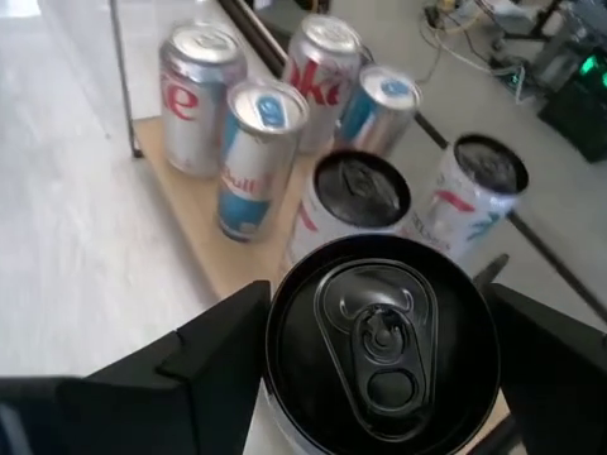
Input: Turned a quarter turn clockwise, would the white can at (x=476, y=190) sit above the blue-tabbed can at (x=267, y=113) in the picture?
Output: no
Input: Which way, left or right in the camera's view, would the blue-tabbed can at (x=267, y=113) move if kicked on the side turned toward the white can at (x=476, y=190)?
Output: left
